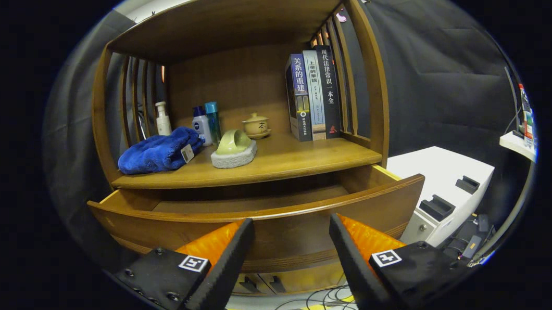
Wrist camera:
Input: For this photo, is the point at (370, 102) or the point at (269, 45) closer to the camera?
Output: point at (370, 102)
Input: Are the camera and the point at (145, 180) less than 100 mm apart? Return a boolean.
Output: False
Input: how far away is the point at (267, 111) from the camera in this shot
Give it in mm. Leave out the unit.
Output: 561
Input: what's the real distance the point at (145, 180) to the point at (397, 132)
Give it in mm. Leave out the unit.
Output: 1248
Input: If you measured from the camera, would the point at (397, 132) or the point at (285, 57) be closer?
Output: point at (285, 57)
